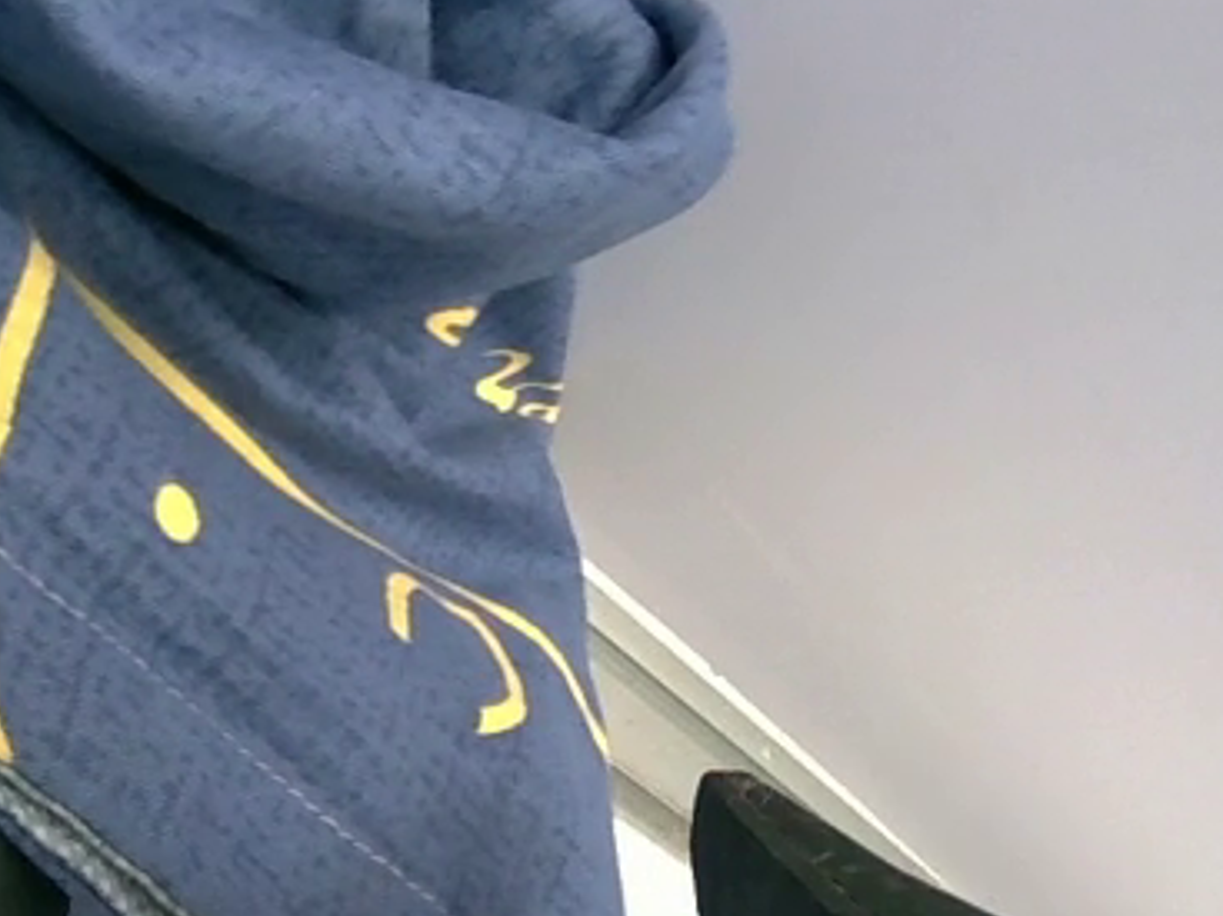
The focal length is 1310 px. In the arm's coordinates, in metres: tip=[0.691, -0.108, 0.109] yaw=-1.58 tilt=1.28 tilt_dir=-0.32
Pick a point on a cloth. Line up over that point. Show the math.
Cloth: at (218, 328)
Where the gripper would land: (328, 804)
Gap right in the picture: about -0.015 m
Gap up in the picture: about 0.061 m
Picture right, in the arm's axes = (cos(yaw), sin(yaw)) = (cos(-1.58), sin(-1.58)) = (-0.009, -1.000)
Picture up, in the arm's axes = (-sin(yaw), cos(yaw)) = (1.000, -0.009)
Move = gap right * picture right + gap up * picture up = -0.015 * (-0.009, -1.000) + 0.061 * (1.000, -0.009) = (0.061, 0.014) m
Target = tip + move = (0.691, -0.108) + (0.061, 0.014) = (0.752, -0.094) m
Length of the move = sqrt(0.061^2 + 0.014^2) = 0.063 m
Lined up already (within 0.02 m)? 0.063 >= 0.02, so no
